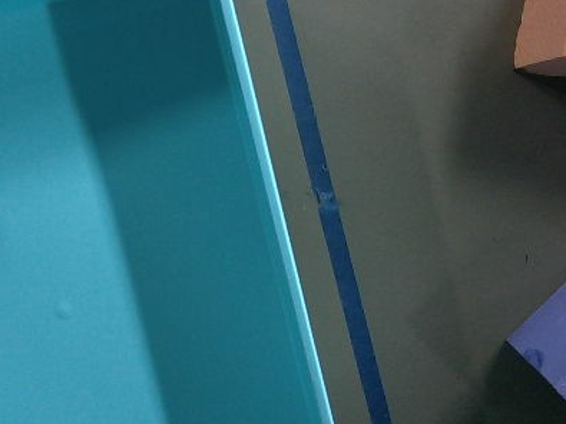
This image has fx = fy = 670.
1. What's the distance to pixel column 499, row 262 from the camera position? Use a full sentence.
Along the camera's viewing axis, pixel column 499, row 262 is 34.1 cm out.
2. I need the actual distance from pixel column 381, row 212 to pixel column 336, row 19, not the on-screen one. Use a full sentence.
The distance separating pixel column 381, row 212 and pixel column 336, row 19 is roughly 9.8 cm.
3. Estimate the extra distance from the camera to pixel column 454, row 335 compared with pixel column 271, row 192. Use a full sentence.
From the camera, pixel column 454, row 335 is more distant than pixel column 271, row 192 by 11.4 cm.
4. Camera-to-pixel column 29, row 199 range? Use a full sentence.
The camera is separated from pixel column 29, row 199 by 33.0 cm.
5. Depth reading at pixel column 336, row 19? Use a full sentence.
Along the camera's viewing axis, pixel column 336, row 19 is 32.2 cm out.
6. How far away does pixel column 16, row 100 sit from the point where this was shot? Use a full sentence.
The range from the camera to pixel column 16, row 100 is 32.3 cm.
